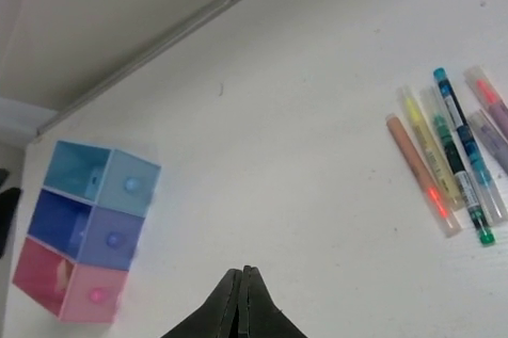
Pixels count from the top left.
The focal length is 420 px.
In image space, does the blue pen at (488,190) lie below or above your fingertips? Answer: In the camera image, the blue pen at (488,190) is above the fingertips.
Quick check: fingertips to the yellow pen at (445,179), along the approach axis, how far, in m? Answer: 0.159 m more.
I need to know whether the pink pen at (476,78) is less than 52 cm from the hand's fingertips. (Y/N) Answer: Y
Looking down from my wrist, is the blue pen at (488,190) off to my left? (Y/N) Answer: N
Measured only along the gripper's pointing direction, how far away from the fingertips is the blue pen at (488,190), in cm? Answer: That'd be 13.8 cm.
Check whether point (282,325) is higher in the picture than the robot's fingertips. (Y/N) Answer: N.
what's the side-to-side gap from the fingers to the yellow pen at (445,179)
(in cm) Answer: Best guess: 15.4 cm right.
